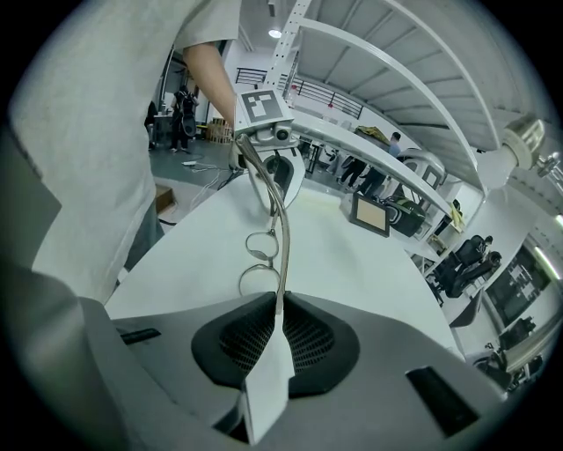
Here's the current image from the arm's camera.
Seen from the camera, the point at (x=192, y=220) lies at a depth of 8.4 inches.
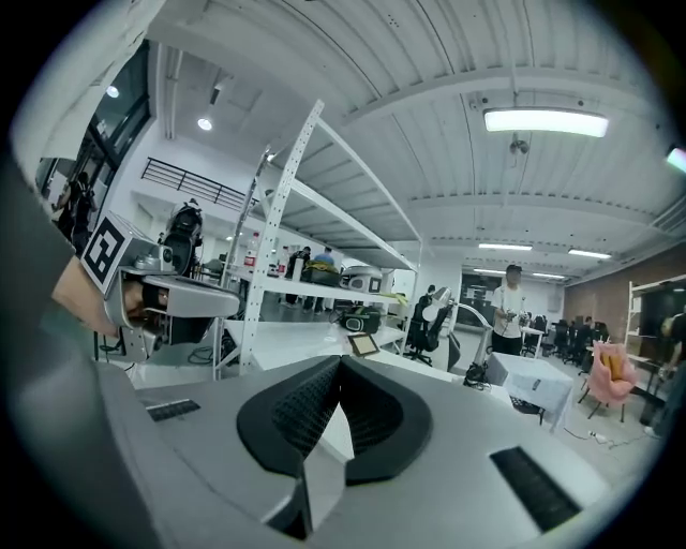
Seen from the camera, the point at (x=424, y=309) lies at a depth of 20.2 inches.
